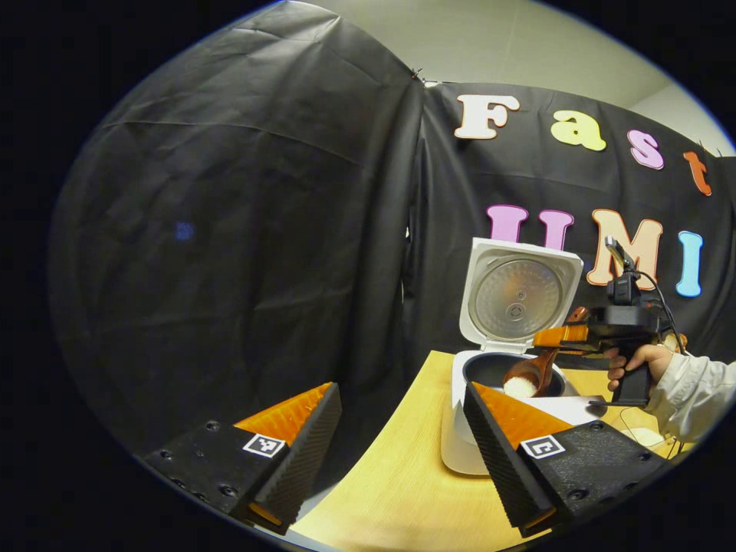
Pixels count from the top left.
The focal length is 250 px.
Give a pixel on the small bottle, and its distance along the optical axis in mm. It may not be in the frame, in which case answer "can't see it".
can't see it
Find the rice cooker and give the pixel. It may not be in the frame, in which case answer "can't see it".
column 463, row 437
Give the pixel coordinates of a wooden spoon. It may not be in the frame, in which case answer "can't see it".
column 528, row 376
